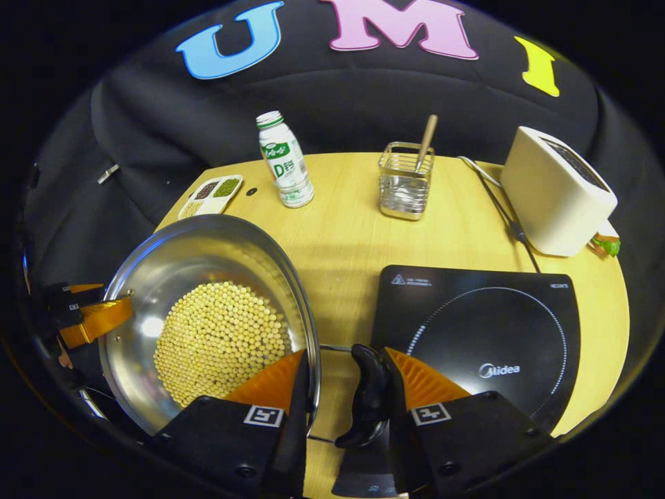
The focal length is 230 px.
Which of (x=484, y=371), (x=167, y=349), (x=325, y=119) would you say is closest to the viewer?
(x=484, y=371)

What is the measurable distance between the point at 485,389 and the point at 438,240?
0.247m

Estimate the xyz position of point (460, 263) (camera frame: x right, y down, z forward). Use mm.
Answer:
(183, 21, 282)

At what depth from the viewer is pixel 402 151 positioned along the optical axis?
59.4 cm

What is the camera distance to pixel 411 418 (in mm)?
53

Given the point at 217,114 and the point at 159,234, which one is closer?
the point at 159,234

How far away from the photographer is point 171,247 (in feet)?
0.666

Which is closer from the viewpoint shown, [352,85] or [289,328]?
[289,328]

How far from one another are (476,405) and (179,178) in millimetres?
925

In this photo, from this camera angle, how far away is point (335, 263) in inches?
12.67

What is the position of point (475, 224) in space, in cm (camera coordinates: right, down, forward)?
(24.1, -5.0, 32.1)

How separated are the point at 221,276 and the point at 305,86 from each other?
0.610 metres

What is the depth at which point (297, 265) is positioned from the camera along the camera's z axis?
0.331 metres

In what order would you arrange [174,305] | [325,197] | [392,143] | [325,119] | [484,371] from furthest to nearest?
[325,119] → [325,197] → [392,143] → [174,305] → [484,371]

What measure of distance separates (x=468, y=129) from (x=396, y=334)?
2.173ft

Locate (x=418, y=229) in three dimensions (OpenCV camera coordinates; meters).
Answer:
(0.135, -0.036, 0.335)

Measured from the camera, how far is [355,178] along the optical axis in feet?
1.468

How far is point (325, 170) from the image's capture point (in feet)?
1.604

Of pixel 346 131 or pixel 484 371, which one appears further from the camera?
pixel 346 131

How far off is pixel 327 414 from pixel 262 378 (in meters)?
0.169

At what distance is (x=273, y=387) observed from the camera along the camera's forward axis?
0.084m

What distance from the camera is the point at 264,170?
21.12 inches

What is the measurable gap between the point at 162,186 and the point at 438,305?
92.3 cm
